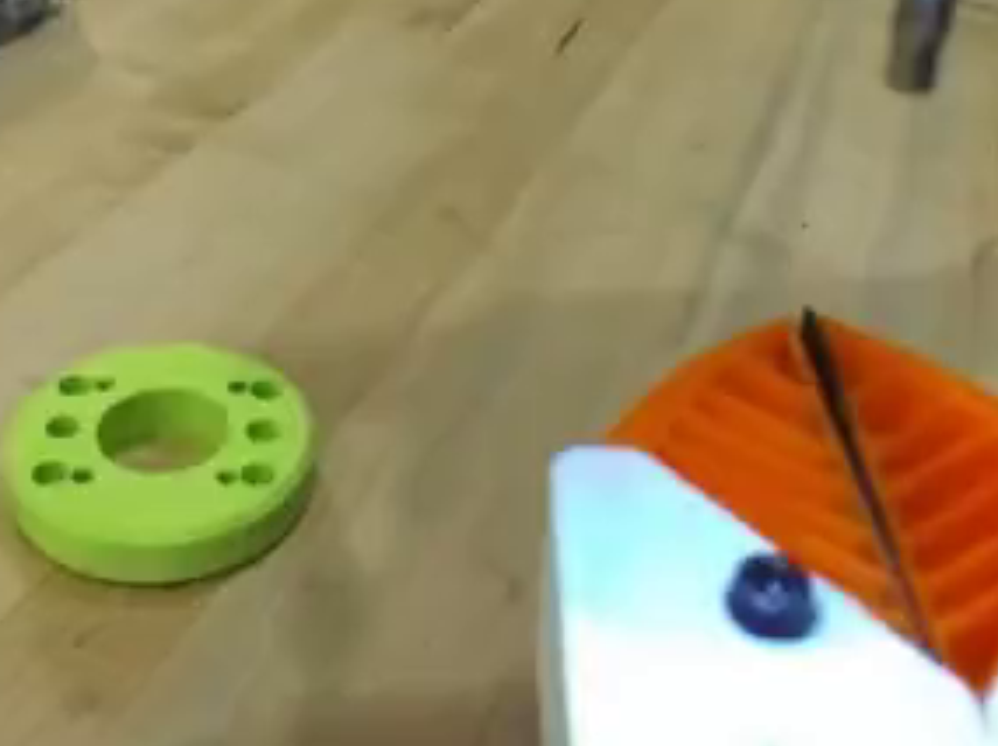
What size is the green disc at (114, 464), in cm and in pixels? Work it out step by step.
Actual size ≈ 8.5 cm
Endpoints: (5, 464), (309, 464)
Size in the image = 309 - 5 = 304 px
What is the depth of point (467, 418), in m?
0.426
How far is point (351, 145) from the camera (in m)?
0.569
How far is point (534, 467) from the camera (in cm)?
40.9
